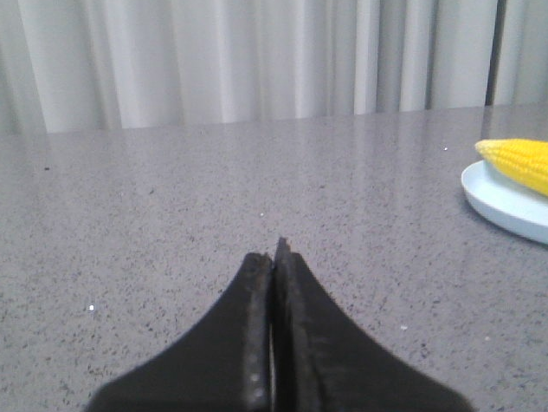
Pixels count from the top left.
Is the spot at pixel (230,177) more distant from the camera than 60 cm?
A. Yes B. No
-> B
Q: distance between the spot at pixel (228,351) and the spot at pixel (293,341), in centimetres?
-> 1.5 cm
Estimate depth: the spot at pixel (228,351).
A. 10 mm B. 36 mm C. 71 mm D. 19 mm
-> C
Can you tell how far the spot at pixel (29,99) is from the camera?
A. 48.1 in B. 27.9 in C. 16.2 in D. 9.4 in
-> B
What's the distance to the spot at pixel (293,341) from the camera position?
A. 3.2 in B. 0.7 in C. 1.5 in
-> A
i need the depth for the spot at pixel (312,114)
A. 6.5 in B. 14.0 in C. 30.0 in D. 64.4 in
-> C
